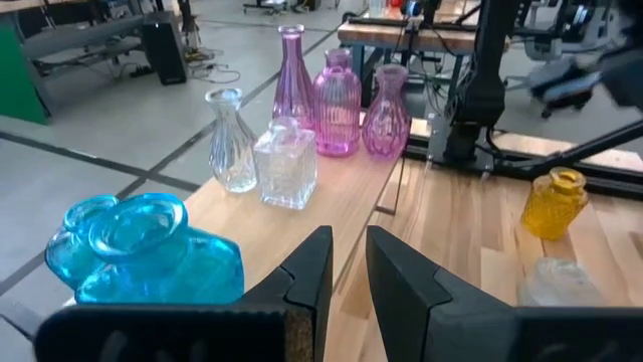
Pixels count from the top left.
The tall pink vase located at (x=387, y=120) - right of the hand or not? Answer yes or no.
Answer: yes
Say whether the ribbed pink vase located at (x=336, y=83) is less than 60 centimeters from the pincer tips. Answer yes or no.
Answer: yes
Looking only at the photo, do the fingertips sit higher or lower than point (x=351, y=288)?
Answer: higher
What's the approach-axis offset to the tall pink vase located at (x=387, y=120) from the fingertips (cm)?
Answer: 30.0 centimeters
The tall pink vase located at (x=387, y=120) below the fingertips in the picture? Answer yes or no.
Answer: no
